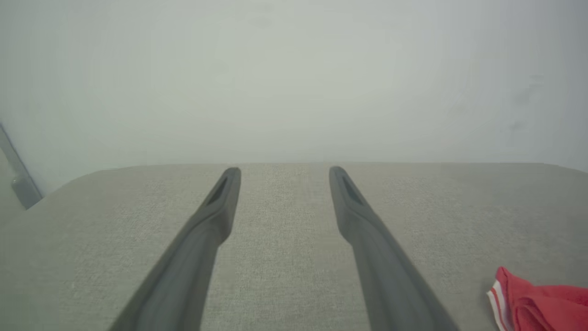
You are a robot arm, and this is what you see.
What's the depth of point (429, 110) in this frame, in mm? Leave out the unit.
Answer:
608
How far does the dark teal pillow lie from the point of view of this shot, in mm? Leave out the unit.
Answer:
Not found.
Along the viewing direction, how far away is point (231, 121), in mm? Leave out the unit.
Answer:
604
